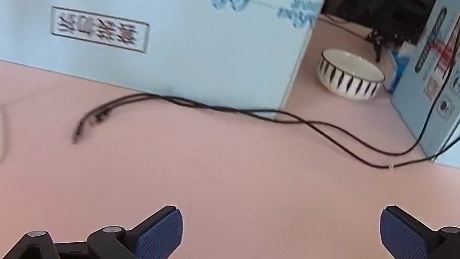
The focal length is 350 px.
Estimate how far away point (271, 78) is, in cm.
39.4
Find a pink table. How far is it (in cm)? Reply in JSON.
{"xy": [273, 177], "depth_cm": 34.6}
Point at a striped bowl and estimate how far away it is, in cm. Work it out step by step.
Pixel: (350, 72)
Edges: (318, 64), (381, 88)
Size in the image = √((381 − 318)² + (88 − 64)²) = 67 px
Physical size ≈ 10.4 cm
Depth = focal length × physical size / size in the image = 350 × 10.4 / 67 = 54.3 cm
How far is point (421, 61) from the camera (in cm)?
52.6
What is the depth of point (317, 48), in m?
0.695
